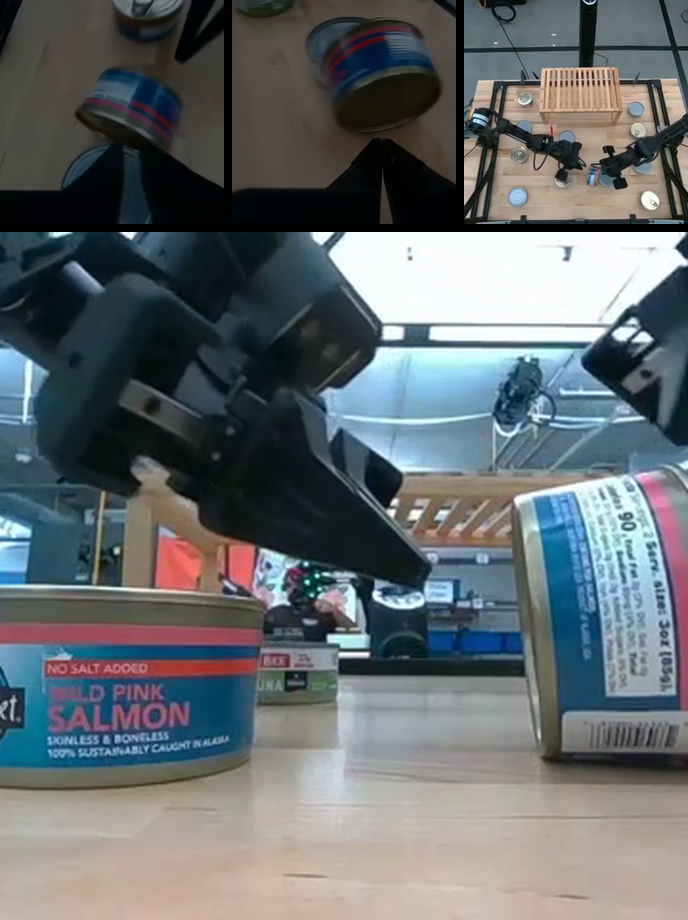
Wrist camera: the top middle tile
- lateral gap from the fingertips to the flat silver-lidded tin at (318, 36) (centimeters): 5.8 left
- jaw tips to the flat silver-lidded tin at (318, 36) forward along the gripper's pointing direction (centimeters): 11.8
- Wrist image vertical direction from the gripper's centerline for the flat silver-lidded tin at (318, 36): up
